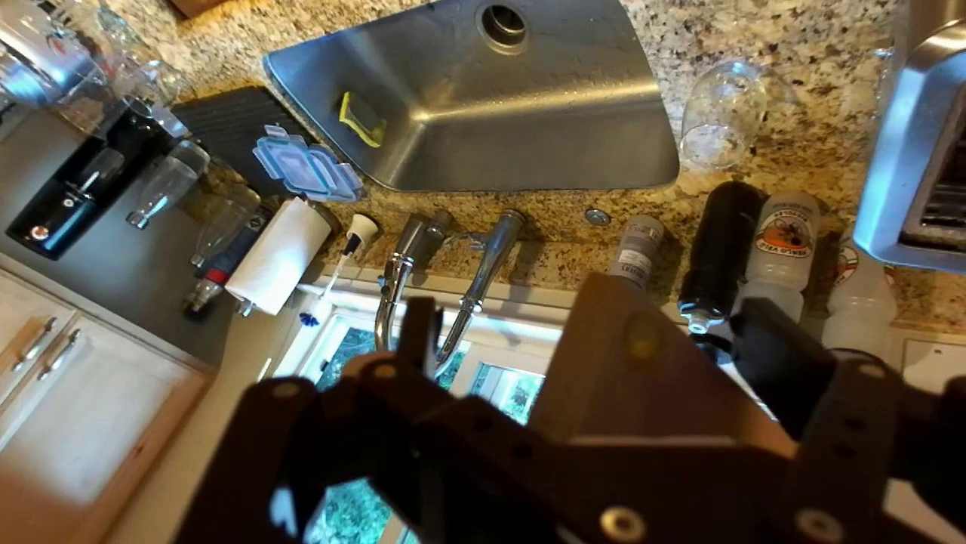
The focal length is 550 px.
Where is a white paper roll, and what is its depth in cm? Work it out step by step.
Position in the image: (263, 282)
Opposite edges: (250, 300), (312, 209)
Apparent size = sqrt((312 - 250)^2 + (300 - 209)^2) = 110 px
Real size: about 28.6 cm
Depth = focal length * real size / apparent size = 550 * 28.6 / 110 = 143.0 cm
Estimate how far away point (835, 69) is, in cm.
58.9
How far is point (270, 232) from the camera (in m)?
1.449
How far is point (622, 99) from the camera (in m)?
1.016
